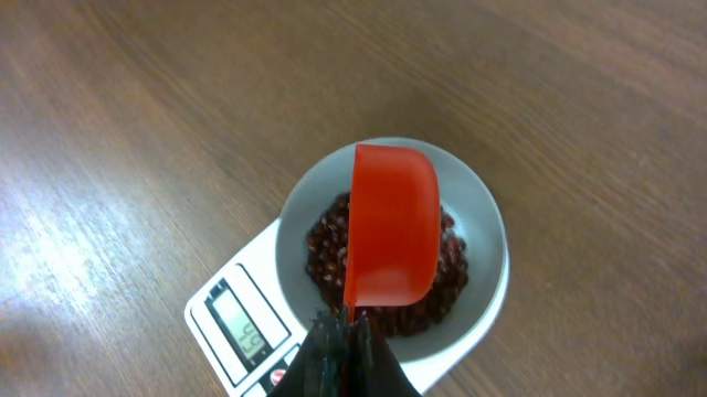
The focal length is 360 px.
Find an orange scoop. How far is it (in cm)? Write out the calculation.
Position in the image: (393, 211)
Opposite edges: (389, 306), (399, 148)
Apparent size = sqrt((399 - 389)**2 + (306 - 148)**2) = 158 px
Real size ~ 5.1 cm
Depth = focal length * real size / apparent size = 360 * 5.1 / 158 = 11.6 cm
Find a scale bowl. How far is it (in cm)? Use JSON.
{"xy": [325, 182], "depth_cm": 22.2}
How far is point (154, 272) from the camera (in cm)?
30.1
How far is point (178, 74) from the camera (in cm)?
37.1
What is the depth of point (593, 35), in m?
0.30
